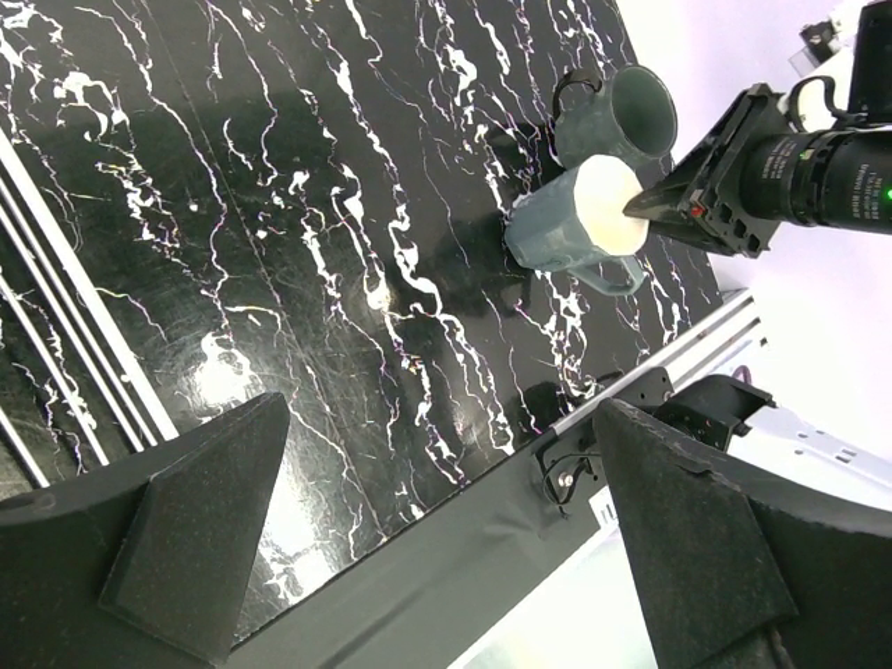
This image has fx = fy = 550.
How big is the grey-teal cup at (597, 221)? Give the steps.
Actual size ≈ 11.1 cm
Edge pixels: (525, 197), (645, 238)
Size in the image = √((645 - 525)² + (238 - 197)²) = 127 px
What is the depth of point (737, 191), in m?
0.368
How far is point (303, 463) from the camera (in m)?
0.406
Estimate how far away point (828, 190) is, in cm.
31.4
